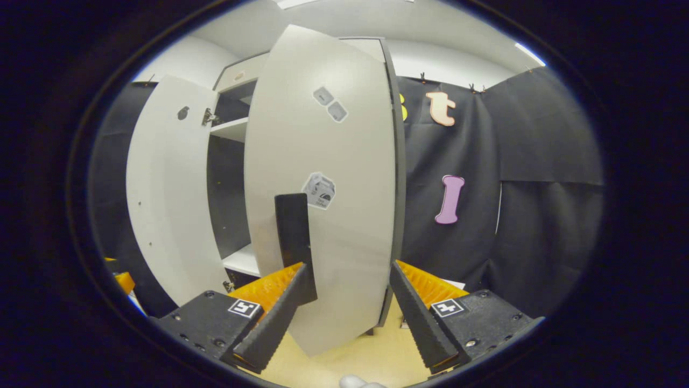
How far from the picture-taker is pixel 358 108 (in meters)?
0.261

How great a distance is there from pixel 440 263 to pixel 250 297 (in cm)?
105.2

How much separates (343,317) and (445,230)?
0.761 metres

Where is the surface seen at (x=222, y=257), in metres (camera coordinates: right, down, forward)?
(-0.385, 0.210, 0.406)

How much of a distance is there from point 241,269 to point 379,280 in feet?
1.226

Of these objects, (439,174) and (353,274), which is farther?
(439,174)

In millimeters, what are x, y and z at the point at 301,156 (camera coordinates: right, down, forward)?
(-63, -69, 238)

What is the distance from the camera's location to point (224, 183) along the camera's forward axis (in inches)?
17.57

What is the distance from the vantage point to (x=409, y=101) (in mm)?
813

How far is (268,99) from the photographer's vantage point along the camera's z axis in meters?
0.198

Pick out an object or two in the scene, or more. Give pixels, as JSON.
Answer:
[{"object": "dark rectangular handle", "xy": [293, 236]}]

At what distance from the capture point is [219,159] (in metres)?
0.409

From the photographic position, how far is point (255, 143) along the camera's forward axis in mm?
202

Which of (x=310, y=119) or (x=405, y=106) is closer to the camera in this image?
(x=310, y=119)

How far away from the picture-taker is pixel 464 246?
80.0cm

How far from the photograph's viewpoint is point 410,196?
847 millimetres

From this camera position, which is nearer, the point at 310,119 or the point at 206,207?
the point at 310,119

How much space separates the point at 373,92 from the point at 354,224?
0.921 feet
